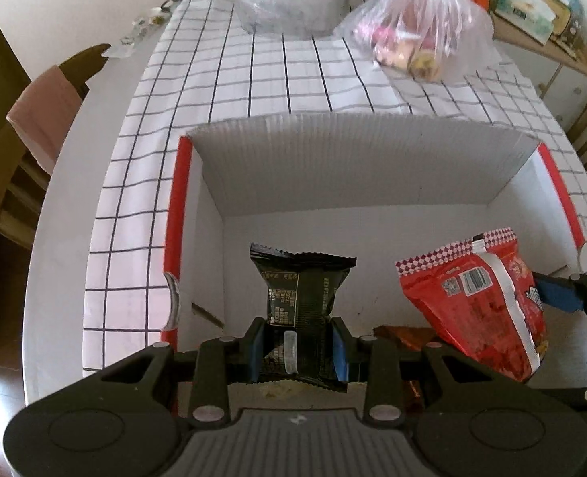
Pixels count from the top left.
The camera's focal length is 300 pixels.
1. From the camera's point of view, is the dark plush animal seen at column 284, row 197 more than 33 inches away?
Not visible.
2. Tell me the distance between the surface at column 199, row 332 and the surface at column 156, row 390.
3.9 inches.
3. How far into the scene is the checked tablecloth seen at column 260, row 78, counting from the camera?
13.7 inches.
4. Where in the image do you see a black snack packet, and how far from the camera (in inches)?
column 301, row 291, 4.9 inches
